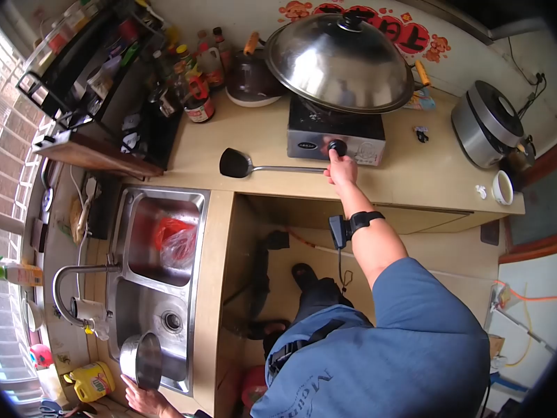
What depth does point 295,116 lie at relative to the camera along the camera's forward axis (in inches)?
22.30

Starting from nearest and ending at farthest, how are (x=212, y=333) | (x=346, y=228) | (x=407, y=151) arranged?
(x=346, y=228) < (x=212, y=333) < (x=407, y=151)

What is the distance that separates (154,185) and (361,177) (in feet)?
2.275

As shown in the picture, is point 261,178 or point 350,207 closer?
point 350,207

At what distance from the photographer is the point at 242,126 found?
693 mm

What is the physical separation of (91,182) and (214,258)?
49.9cm

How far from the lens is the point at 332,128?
0.552m

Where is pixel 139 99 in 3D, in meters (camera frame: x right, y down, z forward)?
(-0.529, -0.411, 0.611)

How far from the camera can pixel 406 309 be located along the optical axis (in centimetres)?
21.5

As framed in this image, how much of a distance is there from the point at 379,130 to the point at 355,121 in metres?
0.078

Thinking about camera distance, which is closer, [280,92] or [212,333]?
[212,333]

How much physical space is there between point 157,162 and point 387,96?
74.1 centimetres

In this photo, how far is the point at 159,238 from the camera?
0.676 meters

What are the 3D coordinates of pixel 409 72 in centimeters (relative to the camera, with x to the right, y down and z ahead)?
(37.8, -37.3, 42.8)

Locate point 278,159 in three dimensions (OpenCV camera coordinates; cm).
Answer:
(0.0, -15.0, 64.3)

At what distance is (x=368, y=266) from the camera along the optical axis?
366 mm

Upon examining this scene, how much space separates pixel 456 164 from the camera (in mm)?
643

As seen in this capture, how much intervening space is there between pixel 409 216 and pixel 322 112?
0.540 m

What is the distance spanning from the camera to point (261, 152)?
25.92 inches

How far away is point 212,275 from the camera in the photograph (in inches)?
22.60

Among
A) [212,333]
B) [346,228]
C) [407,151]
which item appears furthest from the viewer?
[407,151]

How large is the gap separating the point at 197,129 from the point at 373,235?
66.4 cm

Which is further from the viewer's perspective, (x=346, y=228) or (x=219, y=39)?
(x=219, y=39)
